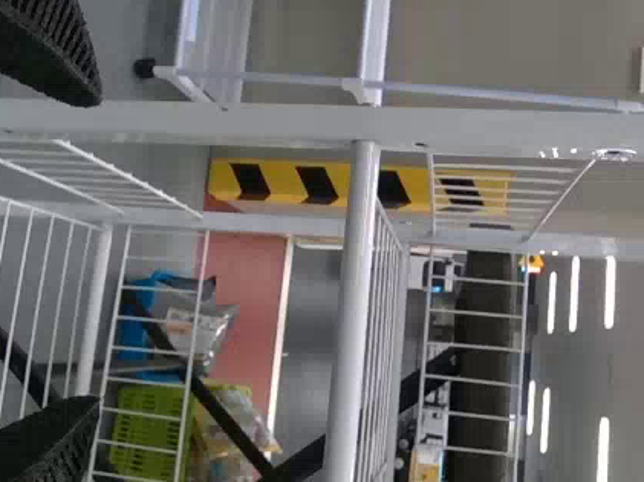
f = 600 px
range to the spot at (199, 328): 1.35 meters
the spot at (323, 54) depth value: 1.65 meters
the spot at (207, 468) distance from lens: 1.20 meters
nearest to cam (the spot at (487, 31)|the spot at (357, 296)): the spot at (357, 296)
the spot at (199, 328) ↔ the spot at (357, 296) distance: 1.16 meters
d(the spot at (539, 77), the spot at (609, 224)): 0.41 meters
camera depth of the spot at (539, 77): 1.50 meters
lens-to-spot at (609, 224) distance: 1.44 meters
